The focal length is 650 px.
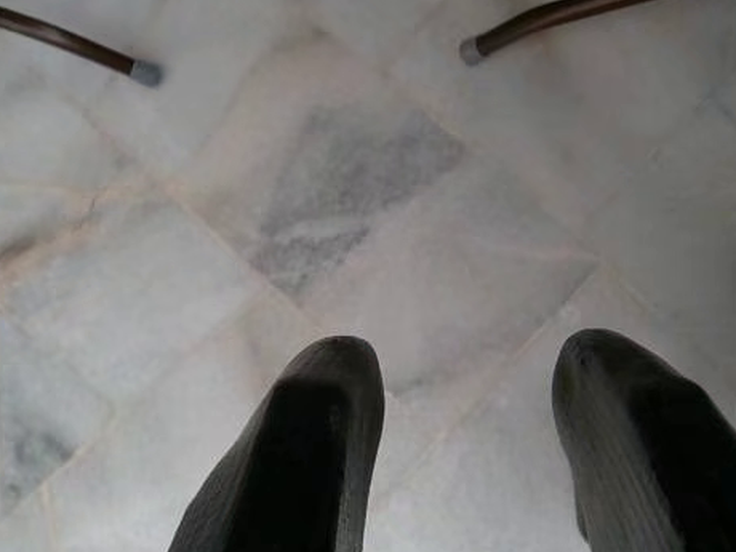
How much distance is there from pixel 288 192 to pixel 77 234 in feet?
0.921

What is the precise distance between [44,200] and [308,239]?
0.360 m

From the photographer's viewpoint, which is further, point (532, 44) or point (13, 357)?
point (13, 357)

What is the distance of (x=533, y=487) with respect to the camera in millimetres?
649

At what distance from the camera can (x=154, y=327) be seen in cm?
79.1

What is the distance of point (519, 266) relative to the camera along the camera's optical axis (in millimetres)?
685

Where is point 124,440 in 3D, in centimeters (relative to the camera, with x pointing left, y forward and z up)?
(28.6, 78.2, -19.5)

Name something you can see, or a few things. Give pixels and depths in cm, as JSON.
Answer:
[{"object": "floor", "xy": [351, 188], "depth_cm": 74.9}]

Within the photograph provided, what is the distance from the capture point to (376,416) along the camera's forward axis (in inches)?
3.82

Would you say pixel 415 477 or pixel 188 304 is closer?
pixel 415 477

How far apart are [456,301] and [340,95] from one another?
0.912ft

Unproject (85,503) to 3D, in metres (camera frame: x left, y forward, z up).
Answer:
(0.333, 0.785, -0.270)

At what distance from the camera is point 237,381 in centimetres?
75.3

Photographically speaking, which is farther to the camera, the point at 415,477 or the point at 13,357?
the point at 13,357

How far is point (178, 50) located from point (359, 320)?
0.418 metres

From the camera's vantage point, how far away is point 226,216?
786 mm

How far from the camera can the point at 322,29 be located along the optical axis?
79.6cm

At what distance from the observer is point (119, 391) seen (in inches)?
31.18
